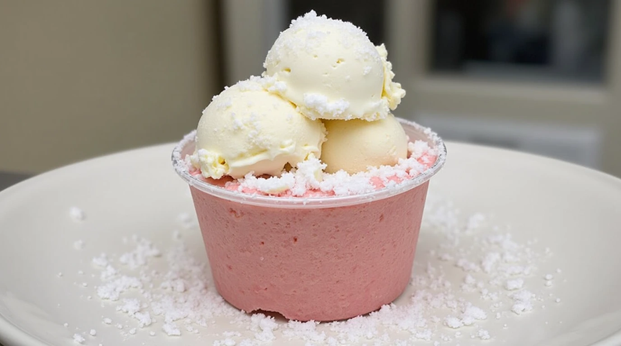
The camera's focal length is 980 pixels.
Let me know the depth of the pink frozen dessert located at (312, 177). Answer in a sentence.
=> The pink frozen dessert located at (312, 177) lies at roughly 12.4 inches from the camera.
From the camera, how far is the vanilla ice cream scoop located at (331, 70)? Answer in a sentence.
=> Relative to the camera, the vanilla ice cream scoop located at (331, 70) sits at a depth of 12.7 inches.
Report the point-to-point distance between the cup rim located at (310, 202) and the ice cream cup located at (312, 243). Answer in a sentence.
=> The estimated distance from the ice cream cup located at (312, 243) to the cup rim located at (310, 202) is 0.7 inches.
